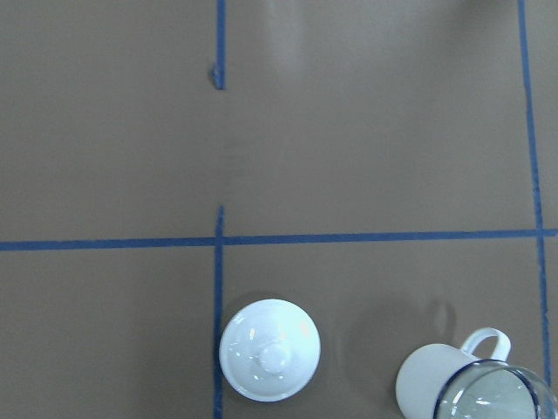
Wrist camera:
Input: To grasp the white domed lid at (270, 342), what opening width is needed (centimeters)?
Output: 10.6
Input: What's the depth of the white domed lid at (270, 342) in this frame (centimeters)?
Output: 40.7
